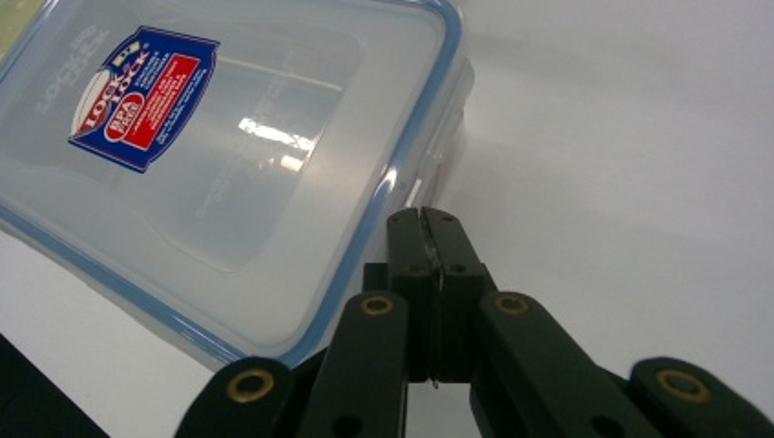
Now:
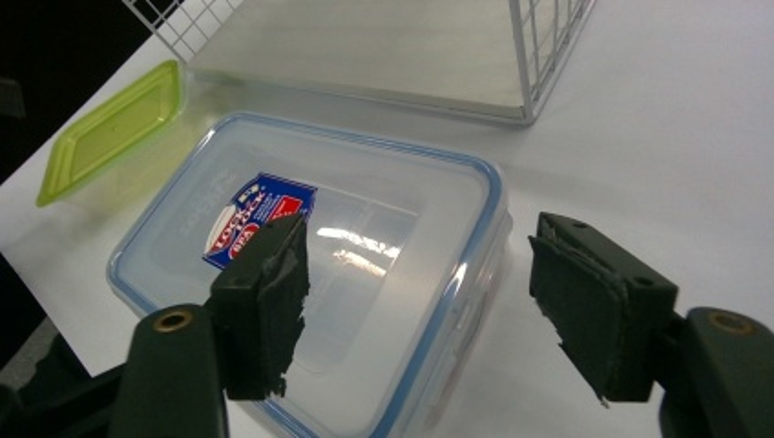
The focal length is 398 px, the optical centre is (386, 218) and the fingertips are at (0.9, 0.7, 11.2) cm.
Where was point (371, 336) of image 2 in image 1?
[293, 229]
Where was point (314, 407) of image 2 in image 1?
[230, 315]
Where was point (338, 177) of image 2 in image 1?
[248, 27]
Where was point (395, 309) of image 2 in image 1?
[318, 204]
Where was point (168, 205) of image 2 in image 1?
[17, 76]
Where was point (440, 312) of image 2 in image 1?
[374, 209]
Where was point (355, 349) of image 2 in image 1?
[274, 244]
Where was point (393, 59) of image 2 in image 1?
out of view
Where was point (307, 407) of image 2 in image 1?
[220, 316]
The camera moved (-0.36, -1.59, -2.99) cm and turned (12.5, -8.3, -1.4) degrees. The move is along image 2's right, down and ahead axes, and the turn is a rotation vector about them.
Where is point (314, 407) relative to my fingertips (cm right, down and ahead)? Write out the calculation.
In image 1: (230, 315)
Lens distortion: small
Corrected for the turn = (230, 315) rotated by (-12.5, 8.3, 1.4) degrees = (281, 403)
Parallax in x = 281 - 314 = -33 px
Pixels from centre = 281 - 386 = -105 px
Depth = (focal length · move right - pixels from centre · move ahead) / parallax = (398 · (-0.36) - (-105) · (-2.99)) / (-33) = (-143.28 - 313.95) / (-33) = -457.23 / (-33) = 13.9 cm
Right of the camera = (x - centre x) · depth / focal length = (314 - 386) · 13.9 / 398 = -2.5 cm
Down from the camera = (y - centre y) · depth / focal length = (407 - 218) · 13.9 / 398 = 6.6 cm
Offset = (right, down, depth) - fingertips = (-2.5, 6.6, 13.9) - (0.9, 0.7, 11.2) = (-3.4, 5.9, 2.7) cm
Would the fingertips close on that exact spot? no
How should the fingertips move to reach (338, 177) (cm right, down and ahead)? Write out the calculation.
In image 1: (248, 27)
Lens distortion: small
Corrected for the turn = (248, 27) rotated by (-12.5, 8.3, 1.4) degrees = (321, 128)
Parallax in y = 128 - 177 = -49 px
Pixels from centre = 128 - 218 = -90 px
Depth = (focal length · move down - pixels from centre · move ahead) / parallax = (398 · (-1.59) - (-90) · (-2.99)) / (-49) = (-632.82 - 269.1) / (-49) = -901.92 / (-49) = 18.4 cm
Right of the camera = (x - centre x) · depth / focal length = (338 - 386) · 18.4 / 398 = -2.2 cm
Down from the camera = (y - centre y) · depth / focal length = (177 - 218) · 18.4 / 398 = -1.9 cm
Offset = (right, down, depth) - fingertips = (-2.2, -1.9, 18.4) - (0.9, 0.7, 11.2) = (-3.1, -2.6, 7.2) cm
Would the fingertips close on that exact spot? no
